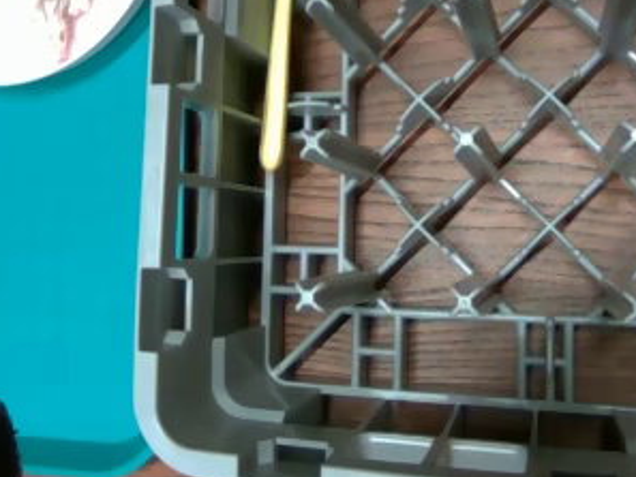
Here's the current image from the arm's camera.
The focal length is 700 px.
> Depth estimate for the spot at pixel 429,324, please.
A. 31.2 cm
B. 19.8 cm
A
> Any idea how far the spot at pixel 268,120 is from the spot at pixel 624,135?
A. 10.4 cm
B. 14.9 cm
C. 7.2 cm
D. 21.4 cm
B
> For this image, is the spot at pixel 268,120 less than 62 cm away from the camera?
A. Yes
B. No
A
